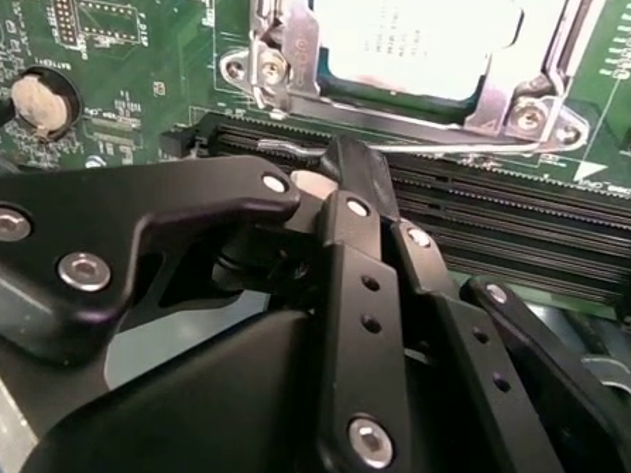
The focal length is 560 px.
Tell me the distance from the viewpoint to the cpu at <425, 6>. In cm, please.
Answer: 13.1 centimeters.
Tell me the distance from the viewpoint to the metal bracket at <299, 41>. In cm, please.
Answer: 14.4 centimeters.
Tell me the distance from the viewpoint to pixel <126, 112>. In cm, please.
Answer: 18.1 centimeters.
